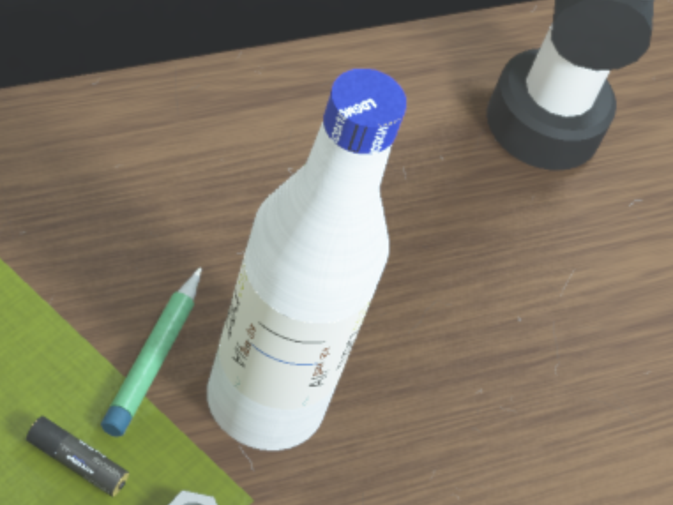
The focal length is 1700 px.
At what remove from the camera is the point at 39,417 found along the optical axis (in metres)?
0.798

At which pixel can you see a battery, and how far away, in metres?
[76,456], 0.790 metres

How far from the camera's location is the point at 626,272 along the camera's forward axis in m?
0.944

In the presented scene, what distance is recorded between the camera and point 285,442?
82.7 cm

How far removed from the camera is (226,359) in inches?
31.36

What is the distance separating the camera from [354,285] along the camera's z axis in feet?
2.376

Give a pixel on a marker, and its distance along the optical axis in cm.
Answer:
(151,359), 83.1 cm
